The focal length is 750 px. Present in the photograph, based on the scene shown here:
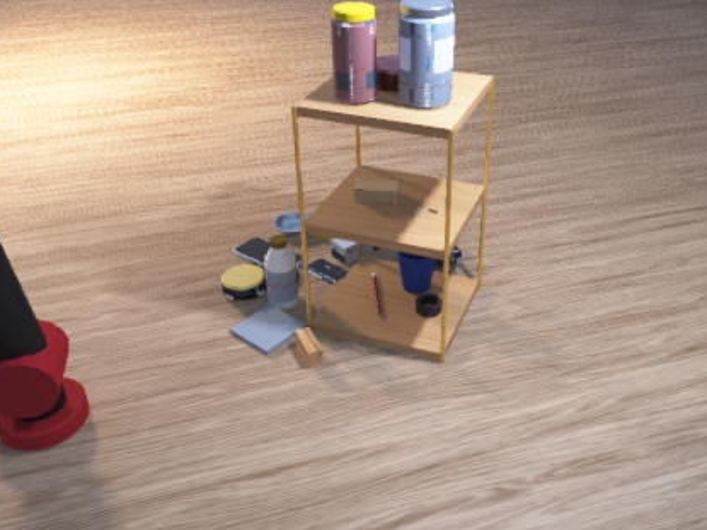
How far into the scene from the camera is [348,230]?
123.0cm

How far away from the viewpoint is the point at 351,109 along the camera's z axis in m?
1.120

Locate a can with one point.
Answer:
(244, 283)

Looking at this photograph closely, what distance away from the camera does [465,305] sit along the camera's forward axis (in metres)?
1.394

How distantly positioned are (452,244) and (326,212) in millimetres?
231

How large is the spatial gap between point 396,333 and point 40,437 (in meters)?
0.579

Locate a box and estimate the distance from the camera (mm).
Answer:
(377, 191), 1293 mm

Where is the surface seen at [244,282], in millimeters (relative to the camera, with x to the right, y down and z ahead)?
(-205, 32, 1452)

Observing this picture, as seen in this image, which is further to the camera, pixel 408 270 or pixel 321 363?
pixel 408 270

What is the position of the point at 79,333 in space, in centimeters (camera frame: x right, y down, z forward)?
(-49.1, 12.1, 139.8)

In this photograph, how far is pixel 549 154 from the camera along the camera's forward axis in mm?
1960

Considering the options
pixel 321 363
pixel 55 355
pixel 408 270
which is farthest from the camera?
pixel 408 270

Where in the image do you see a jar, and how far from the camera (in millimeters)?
(355, 53), 1084 millimeters

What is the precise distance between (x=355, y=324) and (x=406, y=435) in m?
0.265

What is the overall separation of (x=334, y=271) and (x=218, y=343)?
0.957 feet

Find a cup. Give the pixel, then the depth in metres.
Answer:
[416,271], 1.393 metres

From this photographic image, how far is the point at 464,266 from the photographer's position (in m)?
1.531

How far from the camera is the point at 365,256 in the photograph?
1545 mm

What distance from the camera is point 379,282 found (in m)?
1.468

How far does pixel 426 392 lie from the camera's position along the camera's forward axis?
48.51 inches
